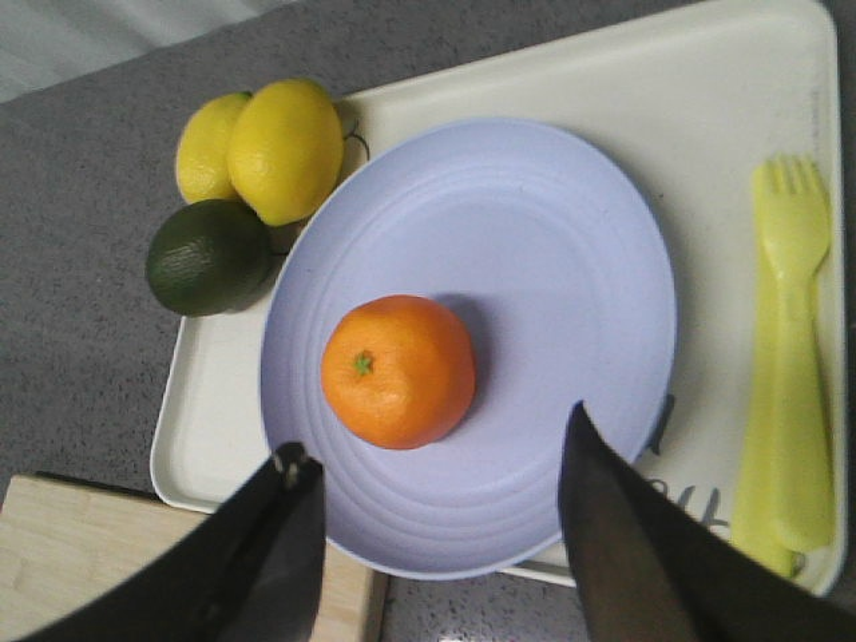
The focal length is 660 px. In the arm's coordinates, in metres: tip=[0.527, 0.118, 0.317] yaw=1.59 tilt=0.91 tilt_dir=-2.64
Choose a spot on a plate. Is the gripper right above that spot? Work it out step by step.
Plate: pixel (503, 220)
Spot straight below the gripper: (687, 547)
Offset right in the image ≈ -0.061 m
Offset up in the image ≈ 0.164 m
Image right, in the arm's axes = (cos(yaw), sin(yaw)) = (cos(1.59), sin(1.59)) = (-0.019, 1.000)
Image up, in the arm's axes = (-sin(yaw), cos(yaw)) = (-1.000, -0.019)
Move = offset right × image right + offset up × image up = -0.061 × (-0.019, 1.000) + 0.164 × (-1.000, -0.019) = (-0.163, -0.064) m
New position = tip + move = (0.527, 0.118) + (-0.163, -0.064) = (0.364, 0.054) m
Length of the move = √((-0.163)² + (-0.064)²) = 0.175 m
Lined up (within 0.02 m)? 0.175 ≥ 0.02, so no
